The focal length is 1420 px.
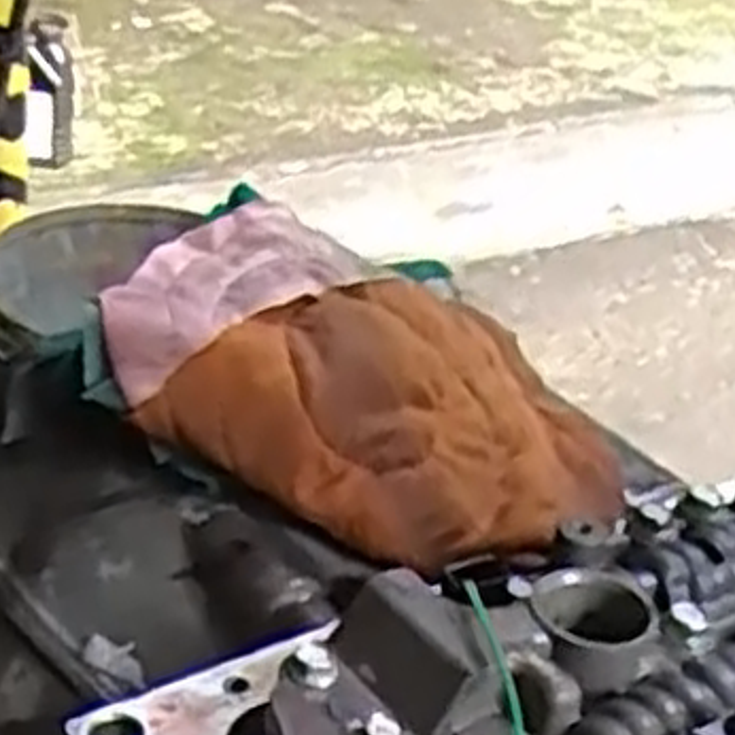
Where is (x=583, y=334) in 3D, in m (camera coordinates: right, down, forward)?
(0.306, -0.048, 2.026)

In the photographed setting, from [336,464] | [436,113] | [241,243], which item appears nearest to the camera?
[336,464]

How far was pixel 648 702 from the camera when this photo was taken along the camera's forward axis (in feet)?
1.13

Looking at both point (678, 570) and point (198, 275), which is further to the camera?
point (198, 275)

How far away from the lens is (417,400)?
44.4 cm

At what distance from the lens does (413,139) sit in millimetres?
2730

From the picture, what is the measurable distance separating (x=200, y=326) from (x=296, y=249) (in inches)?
2.73

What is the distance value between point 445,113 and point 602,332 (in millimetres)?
891

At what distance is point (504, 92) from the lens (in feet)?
9.61

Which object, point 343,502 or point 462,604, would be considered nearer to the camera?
point 462,604

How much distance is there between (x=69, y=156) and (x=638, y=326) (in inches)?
40.87

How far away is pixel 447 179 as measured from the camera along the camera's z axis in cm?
267.5

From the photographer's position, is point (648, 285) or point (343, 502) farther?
point (648, 285)

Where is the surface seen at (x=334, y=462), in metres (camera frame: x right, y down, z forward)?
(-0.010, 0.028, 0.422)

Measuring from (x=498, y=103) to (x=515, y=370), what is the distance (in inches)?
96.22

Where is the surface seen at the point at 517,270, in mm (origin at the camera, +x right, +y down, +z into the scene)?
(232, -151, 2208)

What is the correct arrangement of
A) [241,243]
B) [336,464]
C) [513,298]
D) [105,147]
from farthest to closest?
[105,147] > [513,298] > [241,243] > [336,464]

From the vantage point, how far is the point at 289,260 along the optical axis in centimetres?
47.0

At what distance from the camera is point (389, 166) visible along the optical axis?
2645 millimetres

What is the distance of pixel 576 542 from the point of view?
0.39 metres

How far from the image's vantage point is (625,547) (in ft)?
1.30

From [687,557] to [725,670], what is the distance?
0.05m

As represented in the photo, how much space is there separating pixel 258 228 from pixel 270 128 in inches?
88.53
